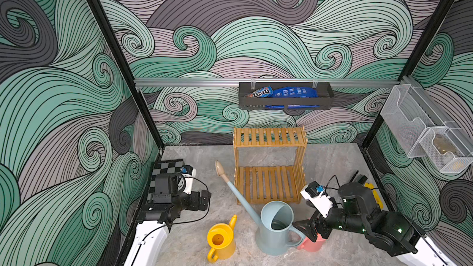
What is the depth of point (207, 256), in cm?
75.1
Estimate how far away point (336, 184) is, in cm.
106.7
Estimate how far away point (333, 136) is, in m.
1.244
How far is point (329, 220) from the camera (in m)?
0.561
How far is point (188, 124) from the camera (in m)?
1.160
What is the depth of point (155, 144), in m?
1.236
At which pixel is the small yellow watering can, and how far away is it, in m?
(221, 243), 0.759 m
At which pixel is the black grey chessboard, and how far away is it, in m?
(173, 166), 1.088 m
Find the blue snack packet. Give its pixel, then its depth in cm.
(311, 92), 94.0 cm
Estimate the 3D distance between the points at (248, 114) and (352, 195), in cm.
77.4
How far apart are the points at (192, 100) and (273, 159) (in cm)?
51.3
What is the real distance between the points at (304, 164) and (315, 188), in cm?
60.8
